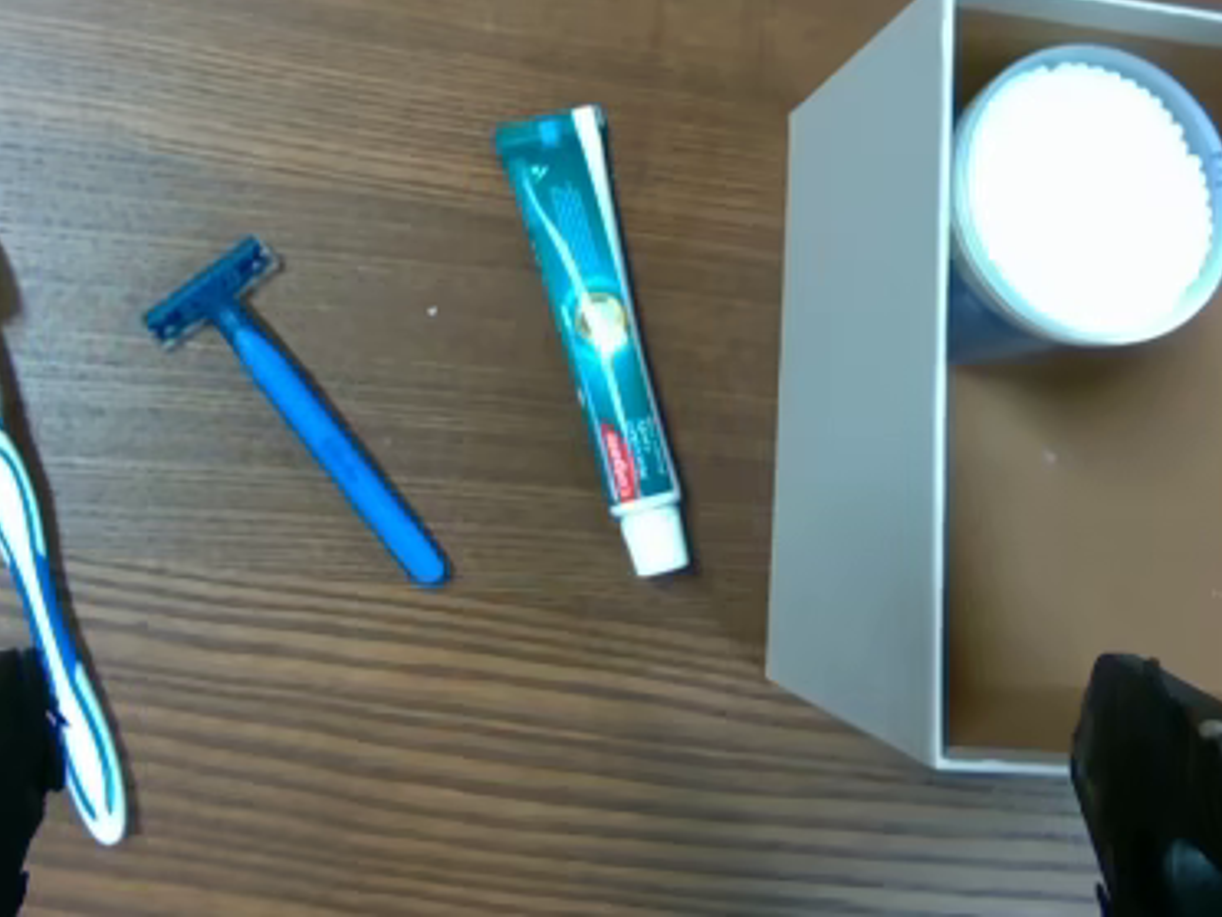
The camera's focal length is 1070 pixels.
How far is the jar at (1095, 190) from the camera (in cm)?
28.3
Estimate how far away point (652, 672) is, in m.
0.323
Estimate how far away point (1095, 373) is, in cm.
36.0
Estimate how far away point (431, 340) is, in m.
0.327
